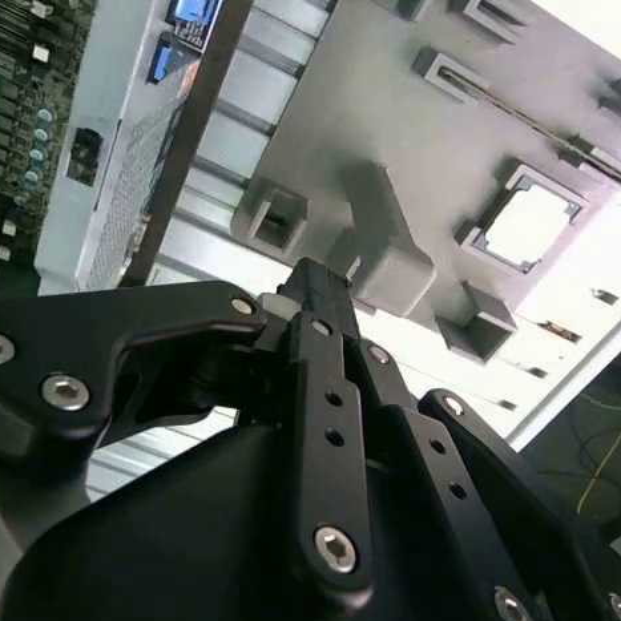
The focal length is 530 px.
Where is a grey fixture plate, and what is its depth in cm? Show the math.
Pixel: (359, 105)
Edge pixels: (302, 79), (588, 220)
Span in pixels = √((588 − 302)² + (220 − 79)²) = 319 px
Physical span ≈ 21.3 cm
Distance = focal length × physical span ÷ span in pixels = 530 × 21.3 ÷ 319 = 35.4 cm
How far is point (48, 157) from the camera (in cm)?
33.4
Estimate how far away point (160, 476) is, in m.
0.071
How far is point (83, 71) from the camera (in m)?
0.166
